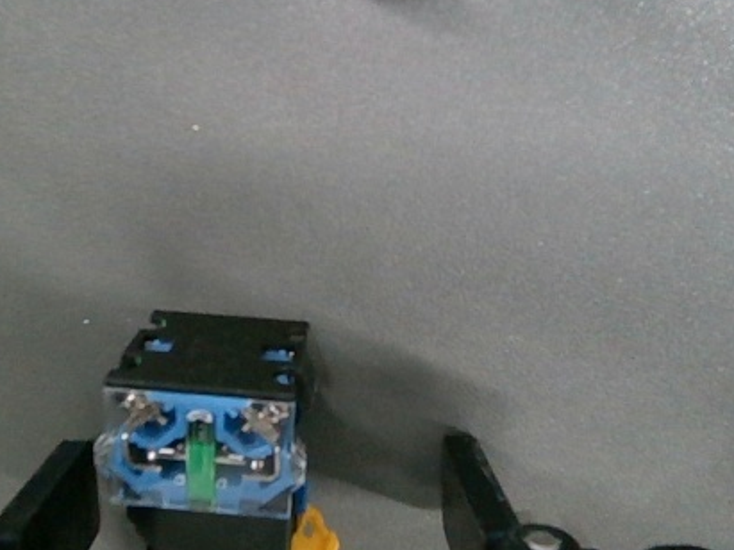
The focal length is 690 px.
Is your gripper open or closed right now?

Your gripper is open, with its two black fingers spread apart.

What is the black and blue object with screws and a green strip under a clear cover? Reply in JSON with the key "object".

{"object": "electrical switch contact block"}

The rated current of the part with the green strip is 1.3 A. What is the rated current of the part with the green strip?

1.3 A

Which has the lower depth value, the point at column 443, row 352 or the point at column 116, row 454?

the point at column 116, row 454

What's the range from the camera to the spot at column 206, row 447? Roughly is fine.

5 inches

Let me know the depth of the point at column 234, row 549. Roughly is fine.

5 inches

Depth to the point at column 288, row 472, please. Roughly is fine.

5 inches

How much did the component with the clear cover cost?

Can't tell from the photo.

